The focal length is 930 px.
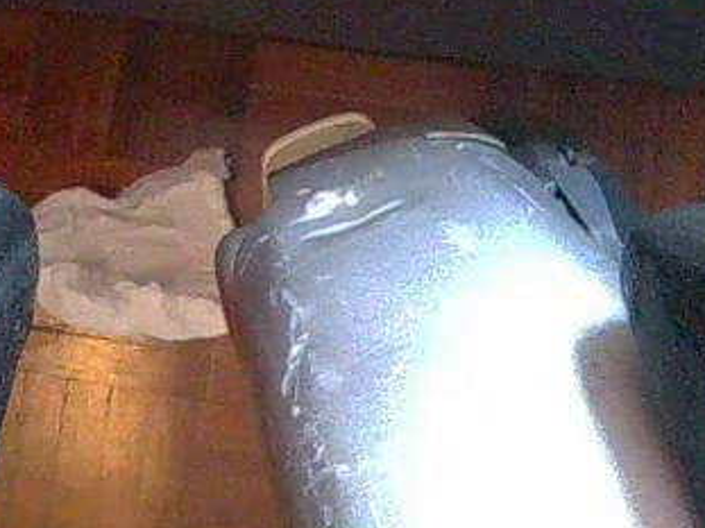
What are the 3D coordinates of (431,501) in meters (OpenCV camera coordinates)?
(0.008, 0.025, 0.100)

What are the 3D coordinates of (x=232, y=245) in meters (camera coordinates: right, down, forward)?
(-0.022, -0.003, 0.164)

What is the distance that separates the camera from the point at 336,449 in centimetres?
11.0

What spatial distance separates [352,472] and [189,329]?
1.391ft

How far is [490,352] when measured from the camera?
114 millimetres

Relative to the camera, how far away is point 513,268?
12.5 cm

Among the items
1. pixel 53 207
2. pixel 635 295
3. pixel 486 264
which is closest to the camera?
pixel 635 295

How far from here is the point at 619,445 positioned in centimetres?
10.0

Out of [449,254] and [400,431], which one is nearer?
[400,431]

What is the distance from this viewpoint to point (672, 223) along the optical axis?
9.4 centimetres

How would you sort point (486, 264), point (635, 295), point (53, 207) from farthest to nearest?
1. point (53, 207)
2. point (486, 264)
3. point (635, 295)

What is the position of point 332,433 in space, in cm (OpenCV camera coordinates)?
(-0.3, 2.0, 11.2)

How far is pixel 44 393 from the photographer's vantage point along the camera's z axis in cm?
54.0

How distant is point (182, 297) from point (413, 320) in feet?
1.33

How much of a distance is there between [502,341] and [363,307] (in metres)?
0.02

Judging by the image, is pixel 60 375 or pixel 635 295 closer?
pixel 635 295

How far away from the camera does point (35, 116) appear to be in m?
0.52

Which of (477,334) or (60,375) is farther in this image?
(60,375)

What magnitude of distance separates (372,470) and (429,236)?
0.04 m

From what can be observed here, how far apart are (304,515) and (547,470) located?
0.090 feet

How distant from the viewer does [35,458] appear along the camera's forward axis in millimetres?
544

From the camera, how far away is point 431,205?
143 millimetres
